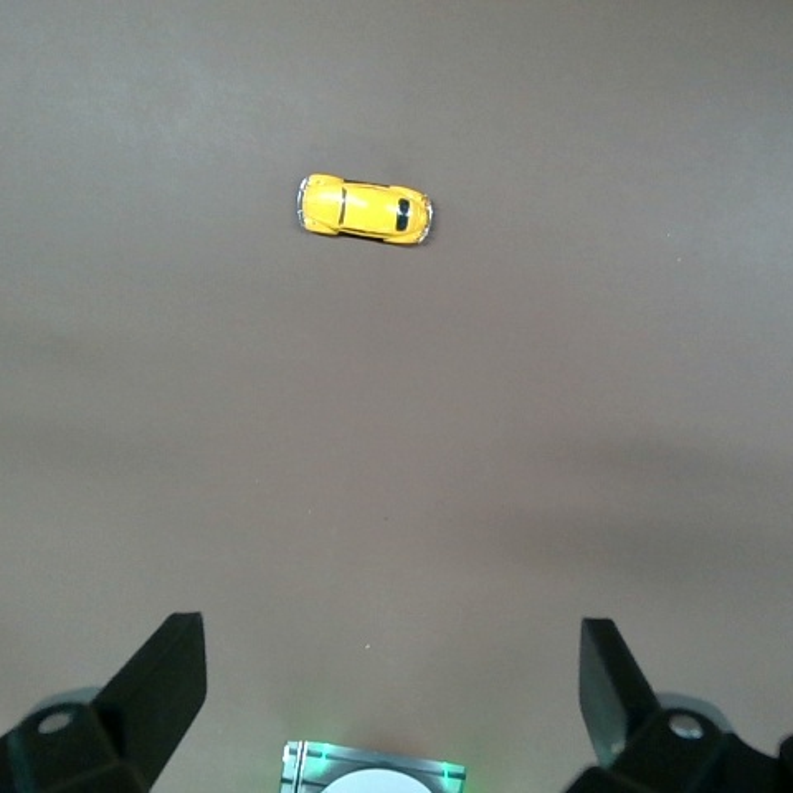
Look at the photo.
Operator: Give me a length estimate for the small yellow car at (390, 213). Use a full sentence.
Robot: The length of the small yellow car at (390, 213) is about 113 millimetres.
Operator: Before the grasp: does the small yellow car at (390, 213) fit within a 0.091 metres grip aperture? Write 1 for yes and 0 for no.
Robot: 1
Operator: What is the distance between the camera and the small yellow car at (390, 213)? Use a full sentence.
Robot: The distance from the camera to the small yellow car at (390, 213) is 525 millimetres.
